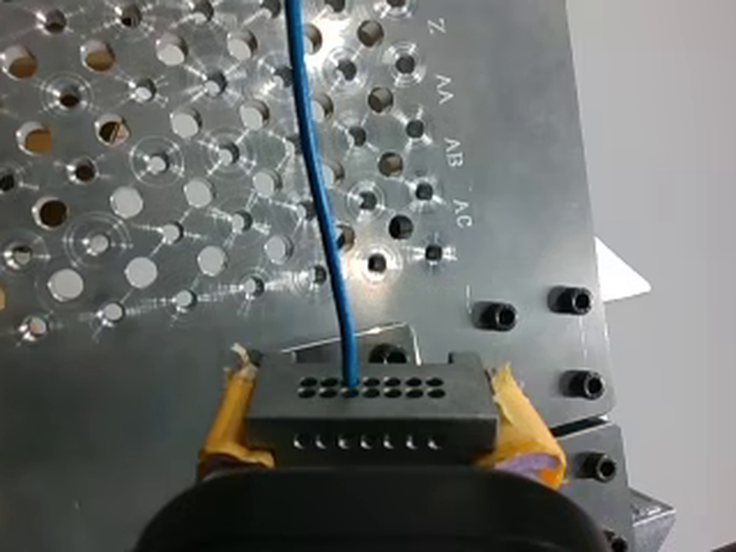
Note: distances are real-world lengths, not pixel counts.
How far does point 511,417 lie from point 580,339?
13.6 cm

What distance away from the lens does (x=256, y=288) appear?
206mm

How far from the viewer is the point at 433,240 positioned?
0.224 meters

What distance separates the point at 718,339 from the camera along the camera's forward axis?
0.310 meters

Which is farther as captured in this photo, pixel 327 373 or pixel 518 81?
pixel 518 81

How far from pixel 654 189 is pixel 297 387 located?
0.223m

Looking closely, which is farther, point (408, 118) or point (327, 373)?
point (408, 118)

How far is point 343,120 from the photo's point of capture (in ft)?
0.701

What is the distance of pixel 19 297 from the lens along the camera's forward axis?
18.5cm

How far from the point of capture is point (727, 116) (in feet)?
0.978

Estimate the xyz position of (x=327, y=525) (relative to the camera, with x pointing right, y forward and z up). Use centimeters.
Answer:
(-0.4, 7.5, -2.7)

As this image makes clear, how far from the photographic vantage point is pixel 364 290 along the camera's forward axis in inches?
8.55

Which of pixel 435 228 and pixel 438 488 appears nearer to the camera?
pixel 438 488

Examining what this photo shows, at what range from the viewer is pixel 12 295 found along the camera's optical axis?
7.27 inches

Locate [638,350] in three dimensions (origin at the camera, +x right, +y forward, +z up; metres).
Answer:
(0.116, 0.300, -0.032)

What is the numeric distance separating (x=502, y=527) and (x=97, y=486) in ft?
0.498

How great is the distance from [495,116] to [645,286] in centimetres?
9.6

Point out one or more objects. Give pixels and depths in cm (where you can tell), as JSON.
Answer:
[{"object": "blue cable", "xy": [320, 196]}, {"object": "connector", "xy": [373, 408], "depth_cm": 11.2}]
